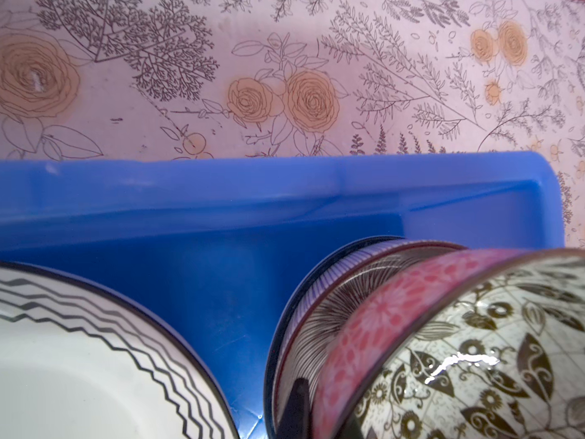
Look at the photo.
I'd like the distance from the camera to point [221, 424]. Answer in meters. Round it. 0.12
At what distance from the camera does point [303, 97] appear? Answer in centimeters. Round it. 19
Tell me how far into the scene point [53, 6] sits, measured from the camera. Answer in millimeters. 161
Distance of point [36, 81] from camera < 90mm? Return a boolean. False
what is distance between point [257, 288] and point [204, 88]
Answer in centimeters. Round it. 12
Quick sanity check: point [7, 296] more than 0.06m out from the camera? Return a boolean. True
